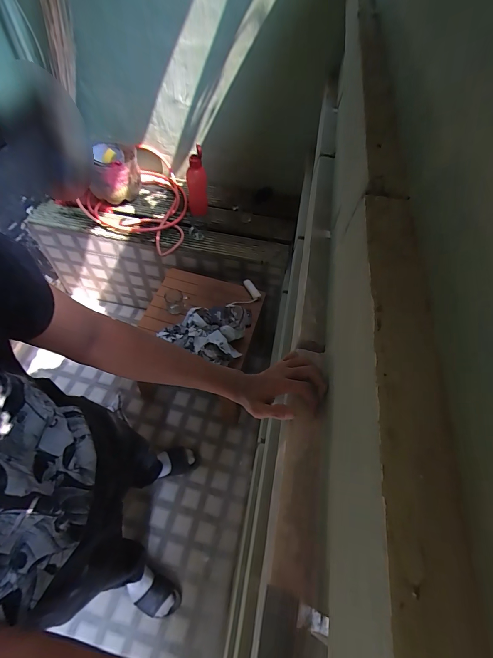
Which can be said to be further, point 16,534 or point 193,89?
point 193,89

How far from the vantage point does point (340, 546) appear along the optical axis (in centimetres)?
36.7

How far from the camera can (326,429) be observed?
42.9cm

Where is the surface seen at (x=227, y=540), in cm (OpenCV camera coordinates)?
(-7.7, 83.9, 126.3)

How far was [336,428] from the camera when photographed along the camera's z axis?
0.426 metres

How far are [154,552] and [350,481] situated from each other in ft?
3.913

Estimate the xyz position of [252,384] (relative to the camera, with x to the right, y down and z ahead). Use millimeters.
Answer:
(9, 86, 497)

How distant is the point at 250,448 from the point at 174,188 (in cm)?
124.5

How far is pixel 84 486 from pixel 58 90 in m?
1.467

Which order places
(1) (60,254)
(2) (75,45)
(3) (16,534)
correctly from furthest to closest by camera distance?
(1) (60,254)
(2) (75,45)
(3) (16,534)

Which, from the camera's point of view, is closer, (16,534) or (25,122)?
(16,534)

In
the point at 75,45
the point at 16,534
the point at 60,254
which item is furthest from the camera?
the point at 60,254

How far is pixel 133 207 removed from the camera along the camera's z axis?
1444mm

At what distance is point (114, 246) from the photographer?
1404 mm

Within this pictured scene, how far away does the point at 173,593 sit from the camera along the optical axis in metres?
1.171

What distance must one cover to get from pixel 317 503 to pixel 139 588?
1.129 metres

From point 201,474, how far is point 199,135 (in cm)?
144.0

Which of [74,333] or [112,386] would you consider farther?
[112,386]

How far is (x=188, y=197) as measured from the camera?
4.747 feet

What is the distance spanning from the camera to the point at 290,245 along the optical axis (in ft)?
4.693

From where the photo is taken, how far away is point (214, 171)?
1534mm

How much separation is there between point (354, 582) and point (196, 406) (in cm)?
123.7

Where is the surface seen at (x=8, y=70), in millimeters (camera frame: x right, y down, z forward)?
(-896, -974, 1198)
